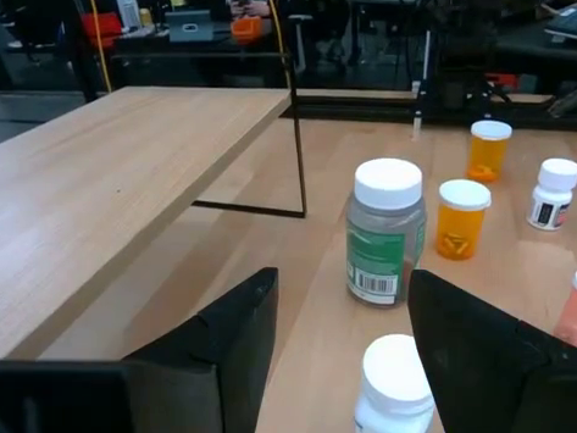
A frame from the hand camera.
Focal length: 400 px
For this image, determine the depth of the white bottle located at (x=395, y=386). Close to 19.1 cm.
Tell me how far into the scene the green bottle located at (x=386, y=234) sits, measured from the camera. Around 29.9 cm.
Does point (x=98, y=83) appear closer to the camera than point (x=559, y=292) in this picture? no
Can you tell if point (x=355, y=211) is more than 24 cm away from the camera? yes
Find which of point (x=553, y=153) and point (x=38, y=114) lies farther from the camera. Looks like point (x=38, y=114).
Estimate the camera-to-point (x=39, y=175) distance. I'd say 27.9 cm.
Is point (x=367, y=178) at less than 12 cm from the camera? no
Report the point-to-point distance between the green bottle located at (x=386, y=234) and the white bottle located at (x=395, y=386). About 13.0 cm apart.
